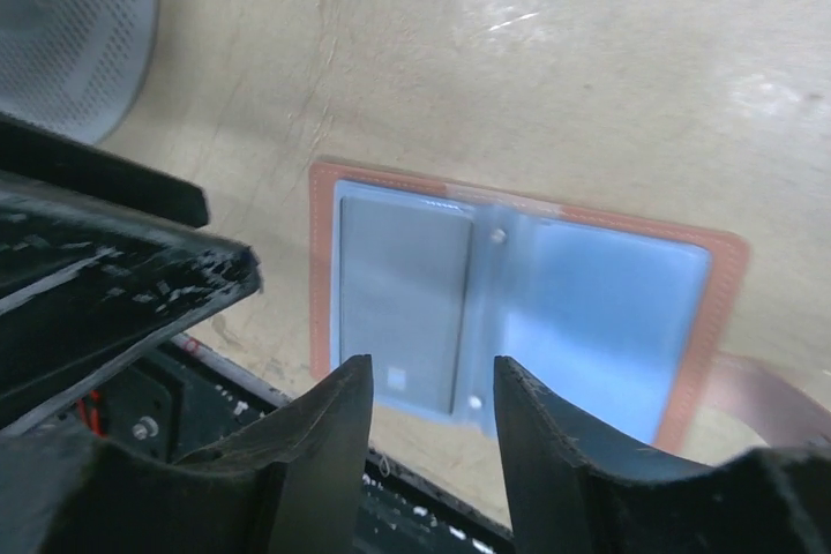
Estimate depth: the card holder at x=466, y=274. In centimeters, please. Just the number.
18.9
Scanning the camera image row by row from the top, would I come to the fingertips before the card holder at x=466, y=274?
no
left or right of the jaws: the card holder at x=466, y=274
right
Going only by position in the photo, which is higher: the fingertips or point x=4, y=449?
the fingertips
